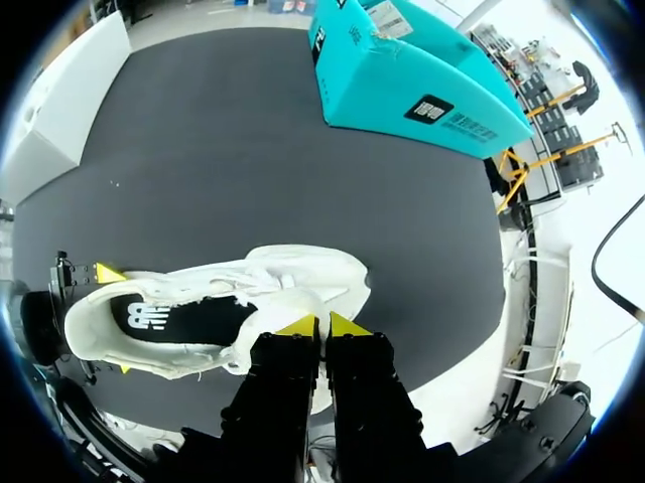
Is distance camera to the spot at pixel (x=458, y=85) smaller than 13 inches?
yes
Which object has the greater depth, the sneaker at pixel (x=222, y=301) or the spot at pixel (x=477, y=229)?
the spot at pixel (x=477, y=229)
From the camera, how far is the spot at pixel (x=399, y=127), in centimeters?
27.3 centimeters
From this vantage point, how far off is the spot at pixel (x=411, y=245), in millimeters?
277 millimeters
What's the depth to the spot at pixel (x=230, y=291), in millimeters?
150 millimeters
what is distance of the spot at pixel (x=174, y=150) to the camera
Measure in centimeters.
20.2 centimeters
